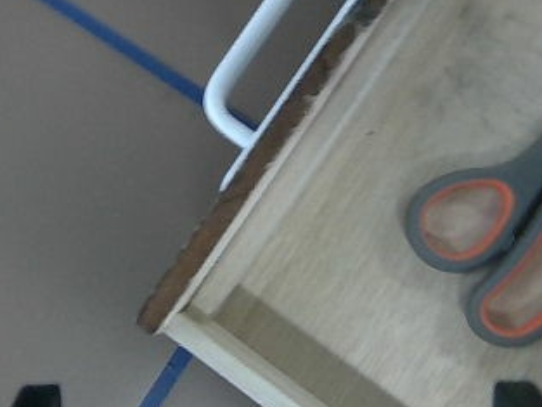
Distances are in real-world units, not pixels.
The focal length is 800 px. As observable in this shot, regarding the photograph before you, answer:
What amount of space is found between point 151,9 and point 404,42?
0.194 metres

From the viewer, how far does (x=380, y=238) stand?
411 millimetres

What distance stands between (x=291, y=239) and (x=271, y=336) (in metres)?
0.049

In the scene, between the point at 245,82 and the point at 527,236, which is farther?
the point at 245,82

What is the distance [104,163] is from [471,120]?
9.40 inches

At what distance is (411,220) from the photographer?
0.408 metres

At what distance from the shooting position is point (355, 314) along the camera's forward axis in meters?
0.410

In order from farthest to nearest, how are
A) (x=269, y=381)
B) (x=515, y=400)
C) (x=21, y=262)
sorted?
(x=21, y=262) > (x=269, y=381) > (x=515, y=400)

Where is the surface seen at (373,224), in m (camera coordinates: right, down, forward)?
(0.051, 0.010, 0.411)

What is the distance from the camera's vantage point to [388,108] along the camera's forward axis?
0.412m

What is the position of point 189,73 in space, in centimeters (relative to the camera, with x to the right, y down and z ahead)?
(-5.4, -8.6, 52.6)

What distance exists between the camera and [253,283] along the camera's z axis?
1.351 feet

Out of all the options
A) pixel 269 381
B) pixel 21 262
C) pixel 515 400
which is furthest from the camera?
pixel 21 262

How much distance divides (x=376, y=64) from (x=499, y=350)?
152 mm

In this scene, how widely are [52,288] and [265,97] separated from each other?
0.610 feet

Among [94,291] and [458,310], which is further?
[94,291]

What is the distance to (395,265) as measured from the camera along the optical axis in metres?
0.410

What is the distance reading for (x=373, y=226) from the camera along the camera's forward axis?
1.349 ft

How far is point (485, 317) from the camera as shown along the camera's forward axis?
1.321 feet

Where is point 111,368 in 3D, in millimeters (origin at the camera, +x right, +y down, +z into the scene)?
(-101, 104, 517)

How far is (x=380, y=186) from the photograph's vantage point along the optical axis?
1.351 feet

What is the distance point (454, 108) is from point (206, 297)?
157 millimetres
